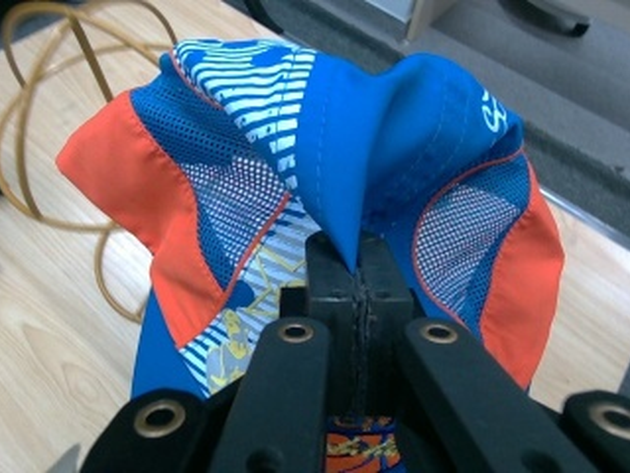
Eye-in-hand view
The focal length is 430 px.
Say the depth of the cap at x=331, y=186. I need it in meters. Close to 0.094 meters.
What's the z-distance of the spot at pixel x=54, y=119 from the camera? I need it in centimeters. 50.0 centimeters from the camera.
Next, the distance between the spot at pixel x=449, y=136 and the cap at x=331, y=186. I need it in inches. Straight line: 1.4 inches.
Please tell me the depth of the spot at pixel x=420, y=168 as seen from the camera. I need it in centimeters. 11.2 centimeters.
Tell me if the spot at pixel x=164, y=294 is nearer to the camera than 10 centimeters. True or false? False.
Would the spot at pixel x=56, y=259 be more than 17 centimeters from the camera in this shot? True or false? True.
